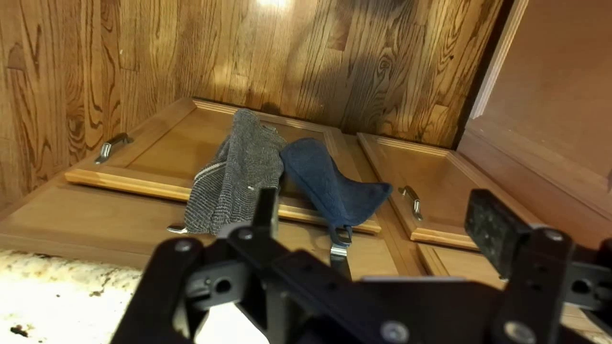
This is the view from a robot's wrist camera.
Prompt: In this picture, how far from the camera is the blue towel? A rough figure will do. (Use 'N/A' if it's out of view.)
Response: 54 cm

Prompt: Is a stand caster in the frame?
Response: no

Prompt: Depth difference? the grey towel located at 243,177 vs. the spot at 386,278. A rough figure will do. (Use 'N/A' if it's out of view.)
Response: 41 cm

